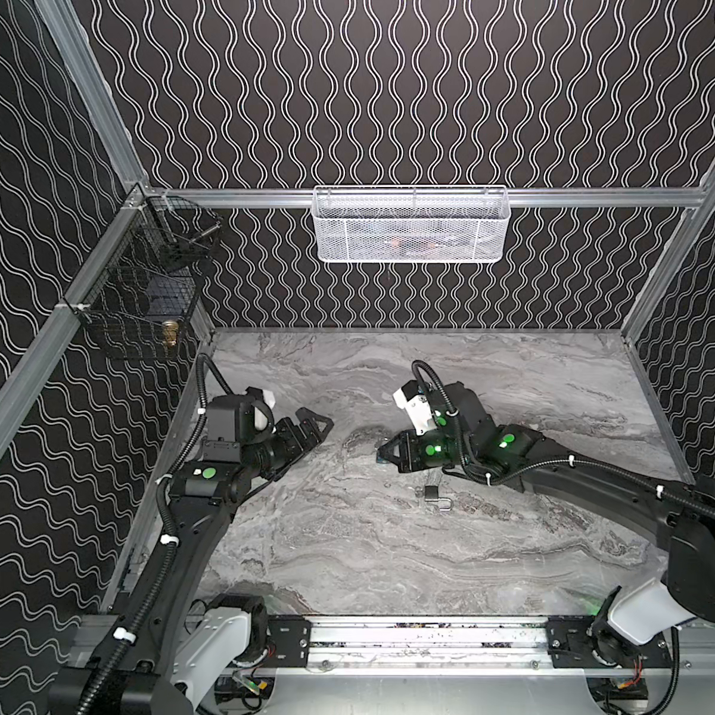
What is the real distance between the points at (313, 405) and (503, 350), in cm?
52.1
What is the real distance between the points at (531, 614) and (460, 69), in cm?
97.9
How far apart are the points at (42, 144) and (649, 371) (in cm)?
136.9
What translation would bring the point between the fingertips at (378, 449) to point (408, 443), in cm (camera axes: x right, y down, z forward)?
5.1, -2.5, -9.4
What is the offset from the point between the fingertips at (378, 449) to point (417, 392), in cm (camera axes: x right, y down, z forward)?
6.7, -10.2, -5.8
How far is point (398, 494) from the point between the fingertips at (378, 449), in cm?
19.3
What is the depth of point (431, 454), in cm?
68.5
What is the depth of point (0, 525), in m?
0.614
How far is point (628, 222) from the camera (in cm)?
101.0
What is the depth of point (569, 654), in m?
0.743
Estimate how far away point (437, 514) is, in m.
0.902
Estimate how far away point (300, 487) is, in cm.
94.1
